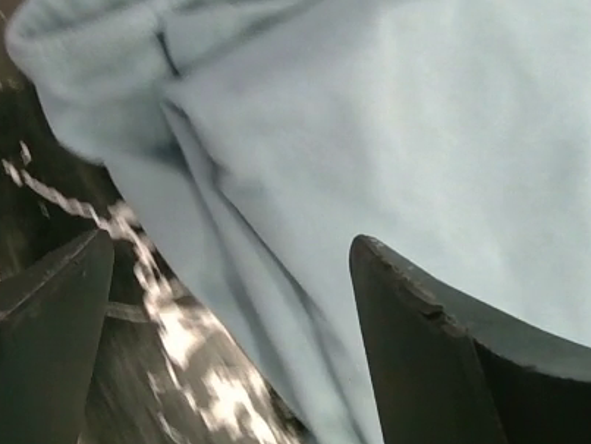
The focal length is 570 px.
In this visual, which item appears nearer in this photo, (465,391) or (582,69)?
(465,391)

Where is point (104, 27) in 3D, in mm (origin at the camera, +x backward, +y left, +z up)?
(-167, 59, 60)

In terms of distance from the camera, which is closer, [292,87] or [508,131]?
[292,87]

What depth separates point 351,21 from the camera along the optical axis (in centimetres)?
17.9

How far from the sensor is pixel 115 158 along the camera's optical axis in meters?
0.181

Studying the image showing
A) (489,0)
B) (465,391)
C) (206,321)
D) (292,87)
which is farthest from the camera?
(206,321)

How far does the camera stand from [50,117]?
0.555ft

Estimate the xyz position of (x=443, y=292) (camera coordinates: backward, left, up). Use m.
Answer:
(-0.108, -0.027, -0.013)

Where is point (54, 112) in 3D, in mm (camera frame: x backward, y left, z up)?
(-167, 74, 34)

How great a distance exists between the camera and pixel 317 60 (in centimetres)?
17.4

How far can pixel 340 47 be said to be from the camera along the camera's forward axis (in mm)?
176

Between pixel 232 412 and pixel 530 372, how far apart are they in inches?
6.91

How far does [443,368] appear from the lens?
0.302 ft

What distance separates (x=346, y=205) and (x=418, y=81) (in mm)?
47

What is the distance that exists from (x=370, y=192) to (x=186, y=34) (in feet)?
0.260

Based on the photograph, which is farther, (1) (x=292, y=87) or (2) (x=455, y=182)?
(2) (x=455, y=182)

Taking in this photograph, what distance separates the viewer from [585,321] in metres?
0.224

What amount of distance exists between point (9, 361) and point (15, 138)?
0.129 metres

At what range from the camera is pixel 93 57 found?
0.542 ft

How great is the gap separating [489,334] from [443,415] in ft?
0.048

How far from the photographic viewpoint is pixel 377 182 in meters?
0.192

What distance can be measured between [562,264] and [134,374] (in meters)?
0.162

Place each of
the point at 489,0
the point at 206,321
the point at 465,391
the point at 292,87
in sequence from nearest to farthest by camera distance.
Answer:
the point at 465,391 → the point at 292,87 → the point at 489,0 → the point at 206,321
